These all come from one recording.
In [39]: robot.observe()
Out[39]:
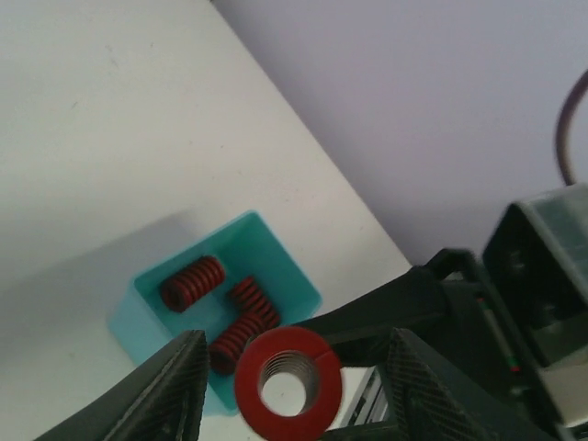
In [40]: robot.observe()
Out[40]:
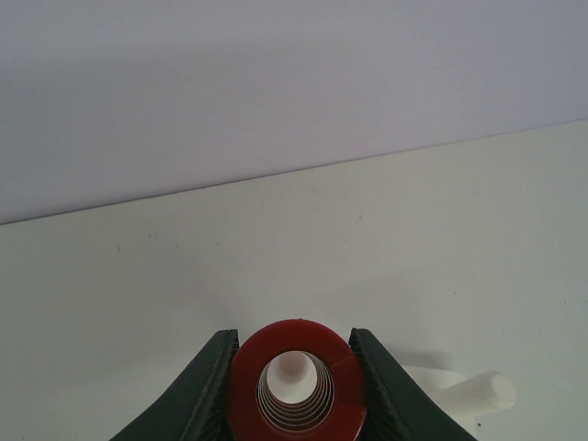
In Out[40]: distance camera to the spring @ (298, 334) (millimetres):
83
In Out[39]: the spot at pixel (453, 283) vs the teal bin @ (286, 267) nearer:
spot at pixel (453, 283)
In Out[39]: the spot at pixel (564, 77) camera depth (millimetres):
487
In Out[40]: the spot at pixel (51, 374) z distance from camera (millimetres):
182
